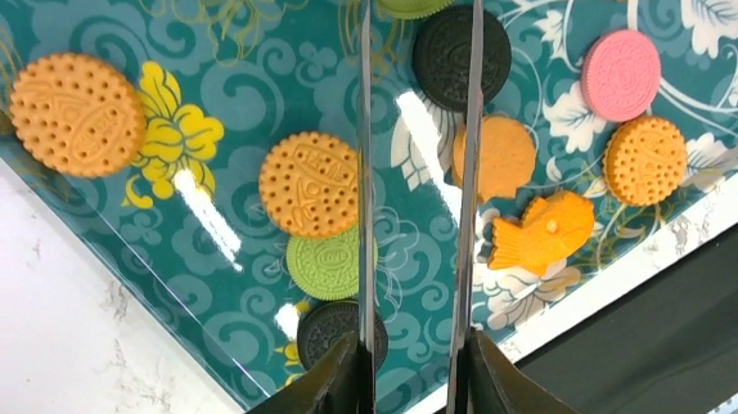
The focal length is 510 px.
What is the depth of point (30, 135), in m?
0.197
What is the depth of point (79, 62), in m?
0.195
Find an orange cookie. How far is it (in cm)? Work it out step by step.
Pixel: (79, 117)
Endpoints: (77, 54), (77, 175)
Size in pixels = 175 − 54 = 121 px
True size ≈ 4.7 cm
Distance = focal length × true size / size in pixels = 510 × 4.7 / 121 = 19.8 cm
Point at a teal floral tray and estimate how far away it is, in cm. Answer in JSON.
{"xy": [238, 57], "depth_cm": 21.7}
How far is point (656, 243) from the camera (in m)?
0.305
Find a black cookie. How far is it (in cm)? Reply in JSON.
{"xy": [441, 57], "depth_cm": 22.6}
